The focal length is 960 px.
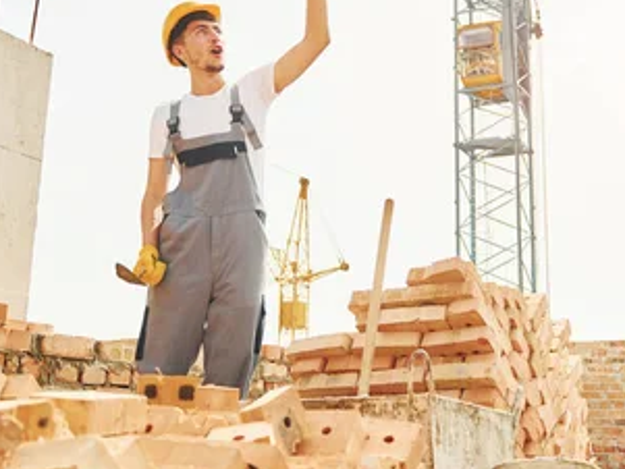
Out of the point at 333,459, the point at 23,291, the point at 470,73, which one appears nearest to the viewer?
the point at 333,459

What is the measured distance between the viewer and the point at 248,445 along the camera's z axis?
2.09 meters

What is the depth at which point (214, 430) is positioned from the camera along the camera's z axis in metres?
2.31

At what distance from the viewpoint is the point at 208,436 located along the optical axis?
226cm

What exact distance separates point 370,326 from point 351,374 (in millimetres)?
801

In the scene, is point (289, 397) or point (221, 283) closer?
point (289, 397)

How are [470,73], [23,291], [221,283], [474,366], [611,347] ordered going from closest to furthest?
[221,283]
[474,366]
[23,291]
[611,347]
[470,73]

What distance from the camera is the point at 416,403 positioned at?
310 centimetres

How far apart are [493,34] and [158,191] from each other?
59.8 ft

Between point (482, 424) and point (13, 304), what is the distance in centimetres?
377

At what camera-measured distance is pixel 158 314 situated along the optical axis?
11.1ft

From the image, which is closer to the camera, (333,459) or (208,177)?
(333,459)

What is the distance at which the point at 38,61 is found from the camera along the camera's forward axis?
648 cm

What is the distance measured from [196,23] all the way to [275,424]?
1.67 meters

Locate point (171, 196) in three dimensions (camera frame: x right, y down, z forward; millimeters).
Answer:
(-497, -138, 3441)

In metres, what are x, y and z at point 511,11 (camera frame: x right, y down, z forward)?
(4.71, -5.27, 22.18)

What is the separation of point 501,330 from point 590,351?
646 cm

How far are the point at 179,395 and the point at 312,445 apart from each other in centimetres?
42

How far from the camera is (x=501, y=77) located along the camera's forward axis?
20.7 metres

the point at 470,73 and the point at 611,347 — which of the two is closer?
the point at 611,347

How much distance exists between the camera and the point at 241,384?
3.39 metres

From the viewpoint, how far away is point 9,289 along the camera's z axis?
20.6 ft

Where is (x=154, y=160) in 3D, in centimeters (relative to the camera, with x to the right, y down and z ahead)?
(-58, -27, 357)
